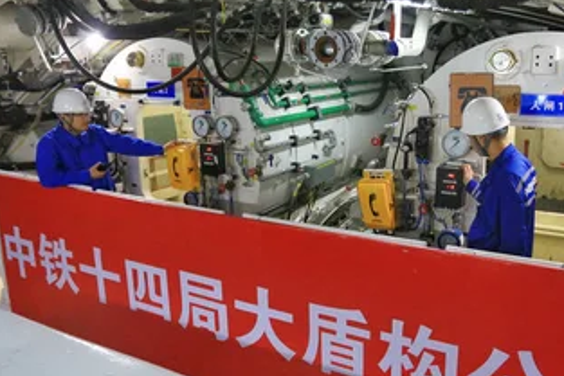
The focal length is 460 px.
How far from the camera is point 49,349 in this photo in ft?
4.55

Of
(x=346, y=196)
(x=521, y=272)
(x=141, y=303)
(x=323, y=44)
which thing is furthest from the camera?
(x=346, y=196)

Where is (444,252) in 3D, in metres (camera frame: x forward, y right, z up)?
(1.61, 0.60, -0.24)

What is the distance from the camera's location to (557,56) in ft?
10.3

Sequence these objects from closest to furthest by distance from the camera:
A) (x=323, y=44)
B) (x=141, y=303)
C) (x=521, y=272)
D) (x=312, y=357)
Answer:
1. (x=521, y=272)
2. (x=312, y=357)
3. (x=141, y=303)
4. (x=323, y=44)

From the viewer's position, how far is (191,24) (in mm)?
3115

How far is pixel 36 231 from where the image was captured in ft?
9.79

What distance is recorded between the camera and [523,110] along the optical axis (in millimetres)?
3352

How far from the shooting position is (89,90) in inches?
231

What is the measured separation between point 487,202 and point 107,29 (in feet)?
11.0

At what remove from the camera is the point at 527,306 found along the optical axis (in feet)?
4.93

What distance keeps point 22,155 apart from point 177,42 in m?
2.73

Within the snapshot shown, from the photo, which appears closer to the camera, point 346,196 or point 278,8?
point 278,8

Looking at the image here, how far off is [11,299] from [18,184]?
30.7 inches

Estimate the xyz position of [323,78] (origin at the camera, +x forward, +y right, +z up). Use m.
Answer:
(6.07, 0.59, 1.50)

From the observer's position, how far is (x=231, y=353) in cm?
228

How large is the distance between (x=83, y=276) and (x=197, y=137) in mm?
3164

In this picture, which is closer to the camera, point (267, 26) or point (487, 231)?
point (487, 231)

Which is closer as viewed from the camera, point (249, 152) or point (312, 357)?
point (312, 357)

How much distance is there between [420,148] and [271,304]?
2.33 meters

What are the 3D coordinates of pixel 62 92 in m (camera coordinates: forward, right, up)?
(4.35, -1.87, 0.86)

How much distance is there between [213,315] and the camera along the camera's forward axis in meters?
2.30

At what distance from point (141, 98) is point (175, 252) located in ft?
12.8
